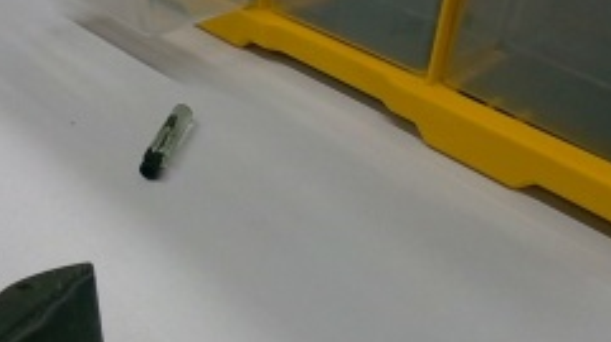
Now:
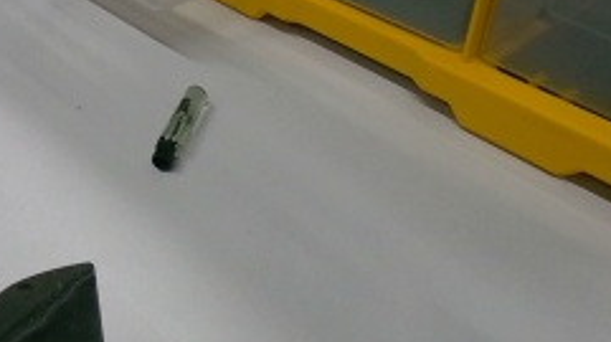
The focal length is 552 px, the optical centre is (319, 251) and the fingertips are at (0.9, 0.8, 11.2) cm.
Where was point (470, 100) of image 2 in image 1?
[434, 120]
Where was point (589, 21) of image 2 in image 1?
[543, 52]
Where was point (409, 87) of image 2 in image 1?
[379, 109]
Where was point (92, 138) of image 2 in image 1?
[85, 150]
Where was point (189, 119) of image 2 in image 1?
[175, 134]
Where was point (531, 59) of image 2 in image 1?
[489, 84]
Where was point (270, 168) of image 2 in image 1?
[249, 179]
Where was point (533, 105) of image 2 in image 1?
[491, 124]
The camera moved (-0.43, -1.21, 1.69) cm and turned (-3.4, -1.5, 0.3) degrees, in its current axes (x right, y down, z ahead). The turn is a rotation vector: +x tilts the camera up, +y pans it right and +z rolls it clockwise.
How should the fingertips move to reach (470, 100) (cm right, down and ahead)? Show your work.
Same point in image 1: (434, 120)
Lens distortion: small
With the camera's turn undone = (434, 120) rotated by (3.4, 1.5, -0.3) degrees = (450, 83)
Parallax in x = 450 - 470 = -20 px
Pixels from centre = 450 - 319 = 131 px
Depth = (focal length * move right - pixels from centre * move ahead) / parallax = (552 * (-0.43) - 131 * 1.69) / (-20) = (-237.36 - 221.39) / (-20) = -458.75 / (-20) = 22.9 cm
Right of the camera = (x - centre x) * depth / focal length = (470 - 319) * 22.9 / 552 = 6.3 cm
Down from the camera = (y - centre y) * depth / focal length = (100 - 251) * 22.9 / 552 = -6.3 cm
Offset = (right, down, depth) - fingertips = (6.3, -6.3, 22.9) - (0.9, 0.8, 11.2) = (5.4, -7.1, 11.7) cm
Between the fingers? no
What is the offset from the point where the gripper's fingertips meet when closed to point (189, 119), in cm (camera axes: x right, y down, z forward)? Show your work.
Same point in image 1: (175, 134)
Lens distortion: small
With the camera's turn undone = (175, 134) rotated by (3.4, 1.5, -0.3) degrees = (188, 101)
Parallax in y = 101 - 119 = -18 px
Pixels from centre = 101 - 251 = -150 px
Depth = (focal length * move down - pixels from centre * move ahead) / parallax = (552 * (-1.21) - (-150) * 1.69) / (-18) = (-667.92 - (-253.5)) / (-18) = -414.42 / (-18) = 23.0 cm
Right of the camera = (x - centre x) * depth / focal length = (189 - 319) * 23.0 / 552 = -5.4 cm
Down from the camera = (y - centre y) * depth / focal length = (119 - 251) * 23.0 / 552 = -5.5 cm
Offset = (right, down, depth) - fingertips = (-5.4, -5.5, 23.0) - (0.9, 0.8, 11.2) = (-6.3, -6.3, 11.8) cm
Between the fingers? no
